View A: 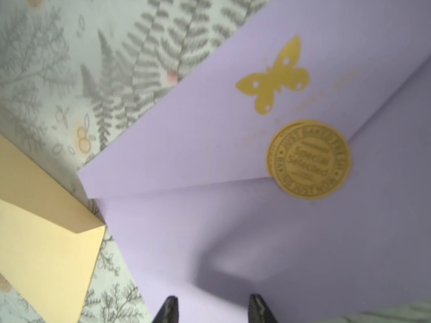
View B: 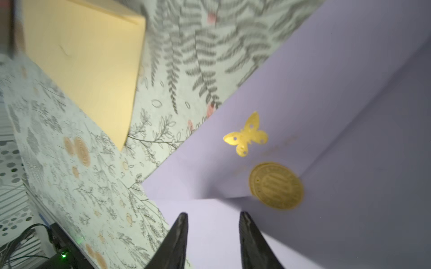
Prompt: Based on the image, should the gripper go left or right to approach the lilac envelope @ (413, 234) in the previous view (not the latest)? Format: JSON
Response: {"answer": "right"}

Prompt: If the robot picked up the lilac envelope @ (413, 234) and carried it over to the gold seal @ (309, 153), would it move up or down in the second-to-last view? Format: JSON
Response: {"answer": "up"}

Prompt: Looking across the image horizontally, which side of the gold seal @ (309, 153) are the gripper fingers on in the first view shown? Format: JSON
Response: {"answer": "left"}

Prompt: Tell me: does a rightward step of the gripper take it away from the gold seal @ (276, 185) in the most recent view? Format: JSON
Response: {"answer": false}

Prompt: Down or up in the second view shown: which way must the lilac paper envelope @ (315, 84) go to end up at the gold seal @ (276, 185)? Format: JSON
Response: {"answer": "down"}

